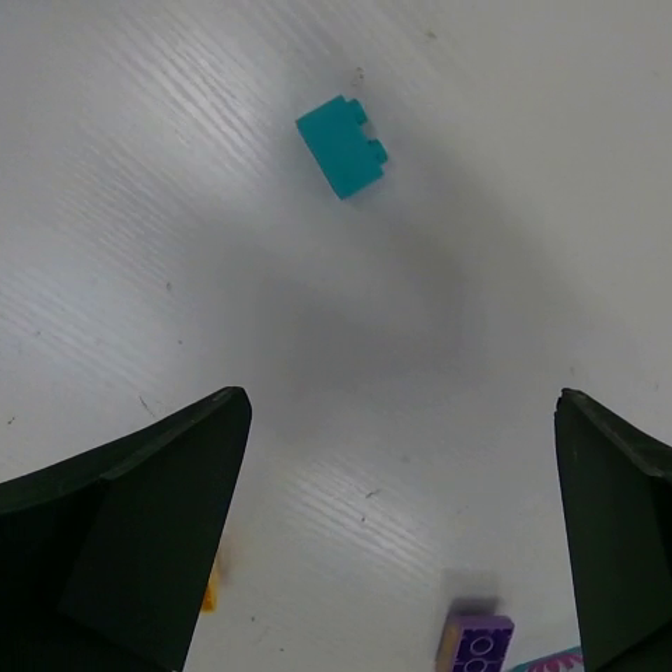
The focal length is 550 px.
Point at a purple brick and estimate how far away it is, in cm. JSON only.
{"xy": [473, 640], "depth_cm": 30.3}
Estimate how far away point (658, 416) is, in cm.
29.9
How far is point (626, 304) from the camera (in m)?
0.272
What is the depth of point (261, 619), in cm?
29.7
